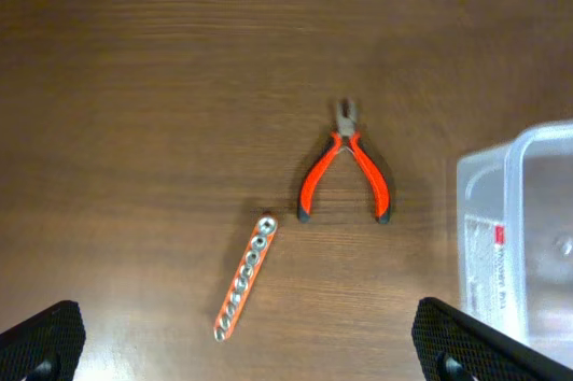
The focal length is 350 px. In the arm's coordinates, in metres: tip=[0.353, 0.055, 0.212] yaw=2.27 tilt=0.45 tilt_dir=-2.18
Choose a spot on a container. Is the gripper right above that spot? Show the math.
Container: pixel (545, 269)
Going straight down, the gripper lands at: (280, 227)
Error right in the picture ≈ 0.226 m
Error up in the picture ≈ -0.032 m
Picture right, in the arm's axes = (cos(yaw), sin(yaw)) = (cos(2.27), sin(2.27)) = (-0.644, 0.765)
Picture up, in the arm's axes = (-sin(yaw), cos(yaw)) = (-0.765, -0.644)
Move = error right · picture right + error up · picture up = 0.226 · (-0.644, 0.765) + (-0.032) · (-0.765, -0.644) = (-0.121, 0.193) m
Target = tip + move = (0.353, 0.055) + (-0.121, 0.193) = (0.232, 0.248) m
Length of the move = √((-0.121)² + 0.193²) = 0.228 m
Lined up (within 0.02 m)? 0.228 ≥ 0.02, so no
